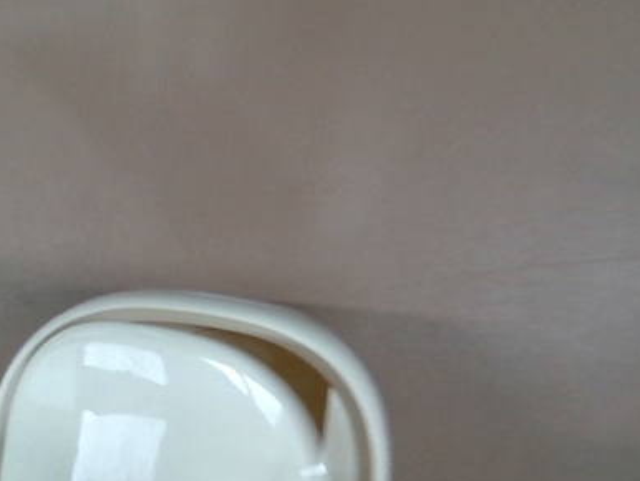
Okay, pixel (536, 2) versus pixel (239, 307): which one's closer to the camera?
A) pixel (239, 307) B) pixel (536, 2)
A)
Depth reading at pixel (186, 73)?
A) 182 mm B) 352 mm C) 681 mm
B)
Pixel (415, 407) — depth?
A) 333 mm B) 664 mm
A)
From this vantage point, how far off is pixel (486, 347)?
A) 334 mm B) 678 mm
A)
